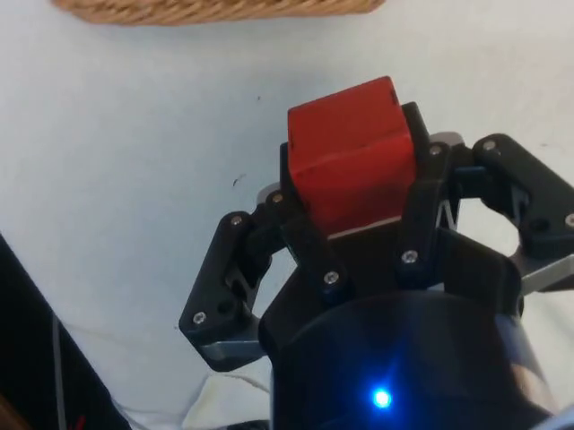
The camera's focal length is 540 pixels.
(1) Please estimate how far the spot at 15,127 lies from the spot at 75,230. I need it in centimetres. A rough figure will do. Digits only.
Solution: 11
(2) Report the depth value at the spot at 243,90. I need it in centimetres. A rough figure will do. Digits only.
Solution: 38
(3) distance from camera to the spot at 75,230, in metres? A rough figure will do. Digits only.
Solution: 0.49
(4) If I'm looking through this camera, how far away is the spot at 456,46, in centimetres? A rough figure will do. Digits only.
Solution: 35
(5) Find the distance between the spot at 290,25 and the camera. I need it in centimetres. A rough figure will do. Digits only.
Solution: 34
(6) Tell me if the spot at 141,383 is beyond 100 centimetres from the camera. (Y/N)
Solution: N
